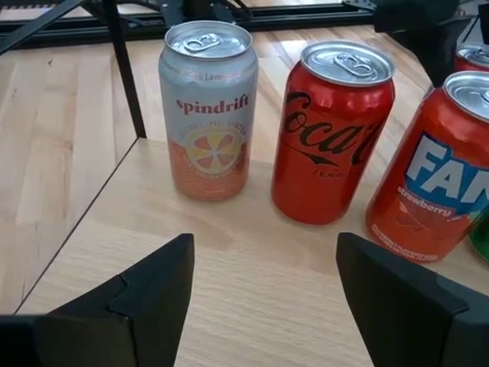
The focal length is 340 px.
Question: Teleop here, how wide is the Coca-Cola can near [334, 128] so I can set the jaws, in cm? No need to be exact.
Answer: approx. 6 cm

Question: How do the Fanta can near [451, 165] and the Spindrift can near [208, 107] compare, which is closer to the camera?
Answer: the Fanta can

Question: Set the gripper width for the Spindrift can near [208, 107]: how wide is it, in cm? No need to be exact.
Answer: approx. 6 cm

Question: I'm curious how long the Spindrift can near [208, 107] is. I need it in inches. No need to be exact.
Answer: approx. 5 in

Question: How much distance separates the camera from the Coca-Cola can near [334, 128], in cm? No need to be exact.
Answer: approx. 19 cm

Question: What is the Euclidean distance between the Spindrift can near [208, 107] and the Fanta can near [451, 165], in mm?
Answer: approx. 140 mm

